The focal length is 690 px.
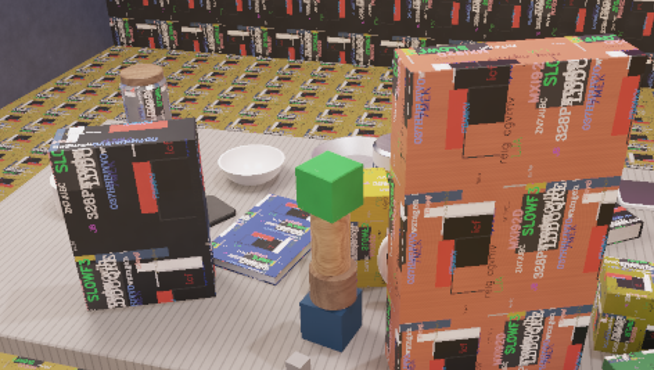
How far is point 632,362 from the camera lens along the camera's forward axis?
0.684 m

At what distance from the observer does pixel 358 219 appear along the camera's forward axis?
791mm

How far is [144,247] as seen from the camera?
0.779 m

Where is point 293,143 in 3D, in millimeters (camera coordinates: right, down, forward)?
(-59, -71, 1193)

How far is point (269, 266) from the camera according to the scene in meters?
0.858

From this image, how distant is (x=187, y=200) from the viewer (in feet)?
2.489

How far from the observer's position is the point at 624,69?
551mm

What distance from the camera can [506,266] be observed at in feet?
2.071

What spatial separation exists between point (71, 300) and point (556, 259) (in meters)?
0.557

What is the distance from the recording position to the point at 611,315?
71.0cm

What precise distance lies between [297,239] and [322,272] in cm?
20.4

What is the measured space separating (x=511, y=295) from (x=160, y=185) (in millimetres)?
379

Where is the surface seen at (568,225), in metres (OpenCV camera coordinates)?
(0.213, 0.036, 0.618)

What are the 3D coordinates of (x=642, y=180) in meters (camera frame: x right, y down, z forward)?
(0.471, -0.006, 1.053)

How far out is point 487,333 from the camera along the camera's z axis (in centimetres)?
66.8
